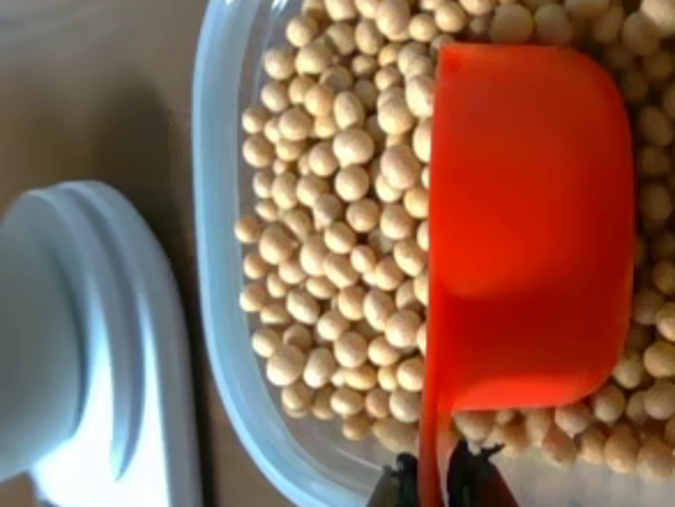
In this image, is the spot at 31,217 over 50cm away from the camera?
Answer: no
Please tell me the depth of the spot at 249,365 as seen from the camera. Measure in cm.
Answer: 16.1cm
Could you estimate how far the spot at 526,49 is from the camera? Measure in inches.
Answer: 4.4in
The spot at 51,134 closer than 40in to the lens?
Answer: yes
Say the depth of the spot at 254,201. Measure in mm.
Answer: 163mm
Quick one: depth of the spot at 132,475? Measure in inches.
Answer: 12.7in
